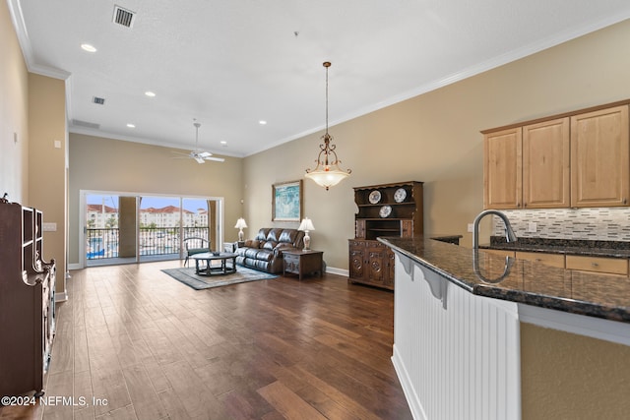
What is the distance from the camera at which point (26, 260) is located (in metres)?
2.74

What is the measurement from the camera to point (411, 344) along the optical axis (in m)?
2.06

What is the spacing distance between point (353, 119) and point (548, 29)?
3.38 m

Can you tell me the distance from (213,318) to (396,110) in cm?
453

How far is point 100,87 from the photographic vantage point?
5031 mm

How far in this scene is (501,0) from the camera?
2.97 m

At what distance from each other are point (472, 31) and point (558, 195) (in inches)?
83.3

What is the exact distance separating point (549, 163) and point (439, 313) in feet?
9.69

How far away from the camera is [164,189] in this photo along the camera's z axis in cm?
856

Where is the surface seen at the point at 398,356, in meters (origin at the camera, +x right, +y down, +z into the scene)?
(0.69, 1.22, 2.46)

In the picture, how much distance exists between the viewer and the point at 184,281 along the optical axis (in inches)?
222

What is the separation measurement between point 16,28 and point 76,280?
4.47m

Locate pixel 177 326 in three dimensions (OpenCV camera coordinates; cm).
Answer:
(-158, 134, 341)

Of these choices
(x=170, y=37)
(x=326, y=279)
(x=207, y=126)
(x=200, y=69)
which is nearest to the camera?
(x=170, y=37)

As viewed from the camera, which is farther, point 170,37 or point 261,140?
point 261,140

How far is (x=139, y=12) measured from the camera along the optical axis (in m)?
3.17

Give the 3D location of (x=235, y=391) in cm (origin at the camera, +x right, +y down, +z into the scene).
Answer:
(-58, 132, 215)

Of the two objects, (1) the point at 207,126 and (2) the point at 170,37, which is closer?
(2) the point at 170,37

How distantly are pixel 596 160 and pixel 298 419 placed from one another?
373 centimetres

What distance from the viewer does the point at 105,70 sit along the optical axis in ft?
14.6

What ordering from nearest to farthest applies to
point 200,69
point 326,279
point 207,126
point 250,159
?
point 200,69
point 326,279
point 207,126
point 250,159

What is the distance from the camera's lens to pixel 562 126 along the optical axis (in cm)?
329

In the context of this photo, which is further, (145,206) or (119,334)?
(145,206)
